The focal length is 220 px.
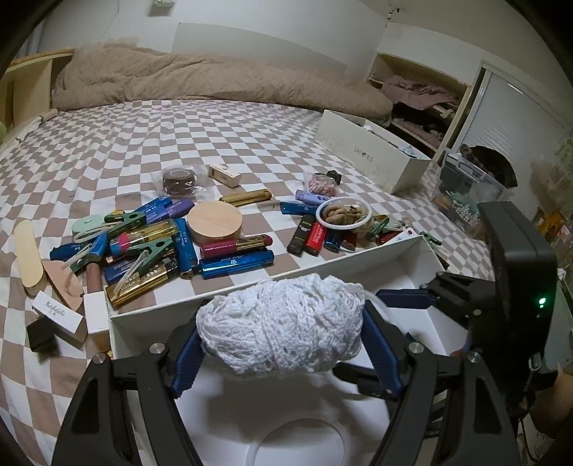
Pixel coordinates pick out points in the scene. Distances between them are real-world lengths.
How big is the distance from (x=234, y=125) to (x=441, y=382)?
2.189 ft

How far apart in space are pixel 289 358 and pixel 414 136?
160.4cm

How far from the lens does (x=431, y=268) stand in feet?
0.770

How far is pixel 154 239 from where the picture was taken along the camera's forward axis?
0.665 feet

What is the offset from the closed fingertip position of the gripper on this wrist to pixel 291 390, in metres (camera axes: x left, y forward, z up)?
(-0.005, 0.010, -0.074)

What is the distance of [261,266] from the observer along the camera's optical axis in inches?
9.45

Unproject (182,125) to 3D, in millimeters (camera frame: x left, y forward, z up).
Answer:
(273, 478, 320)

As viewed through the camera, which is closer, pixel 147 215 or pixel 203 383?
pixel 203 383

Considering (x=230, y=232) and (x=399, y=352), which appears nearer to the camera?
(x=399, y=352)

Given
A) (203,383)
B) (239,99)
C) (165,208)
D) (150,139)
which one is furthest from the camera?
(239,99)

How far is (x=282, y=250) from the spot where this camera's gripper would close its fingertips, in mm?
140

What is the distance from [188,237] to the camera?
23.5cm

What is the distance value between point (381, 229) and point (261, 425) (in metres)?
0.320

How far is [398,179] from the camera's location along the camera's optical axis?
19.35 inches

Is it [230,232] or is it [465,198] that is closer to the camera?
[230,232]

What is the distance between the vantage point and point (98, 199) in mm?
224

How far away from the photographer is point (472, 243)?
0.457 m

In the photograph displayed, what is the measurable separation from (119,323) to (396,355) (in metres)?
0.136

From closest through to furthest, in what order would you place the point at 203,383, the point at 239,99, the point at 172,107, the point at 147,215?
the point at 203,383 → the point at 147,215 → the point at 172,107 → the point at 239,99

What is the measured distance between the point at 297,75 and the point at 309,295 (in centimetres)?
118.1

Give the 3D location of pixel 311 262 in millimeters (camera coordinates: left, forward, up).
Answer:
(-32, 267, -19)

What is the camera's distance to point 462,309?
0.129m

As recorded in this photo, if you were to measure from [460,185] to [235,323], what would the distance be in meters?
0.737

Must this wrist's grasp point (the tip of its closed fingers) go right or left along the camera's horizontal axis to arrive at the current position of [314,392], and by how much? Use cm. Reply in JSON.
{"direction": "right", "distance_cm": 2.4}

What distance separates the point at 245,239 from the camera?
242 millimetres

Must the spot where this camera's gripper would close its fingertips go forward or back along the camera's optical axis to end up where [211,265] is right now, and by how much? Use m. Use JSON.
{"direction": "forward", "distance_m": 0.082}

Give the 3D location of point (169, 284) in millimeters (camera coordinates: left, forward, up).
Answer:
(112, 192, -37)
